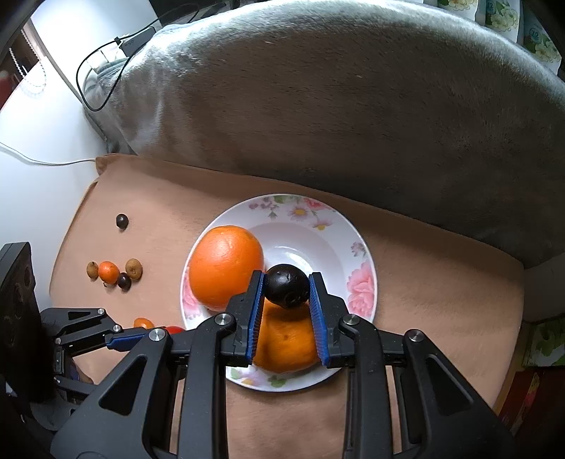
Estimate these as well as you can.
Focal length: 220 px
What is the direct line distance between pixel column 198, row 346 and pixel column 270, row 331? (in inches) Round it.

3 inches

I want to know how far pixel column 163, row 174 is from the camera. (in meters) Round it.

0.33 meters

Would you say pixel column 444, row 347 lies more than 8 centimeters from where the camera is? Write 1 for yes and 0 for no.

1

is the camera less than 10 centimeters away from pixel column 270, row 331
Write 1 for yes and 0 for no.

0

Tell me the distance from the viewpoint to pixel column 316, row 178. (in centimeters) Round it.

21 centimeters

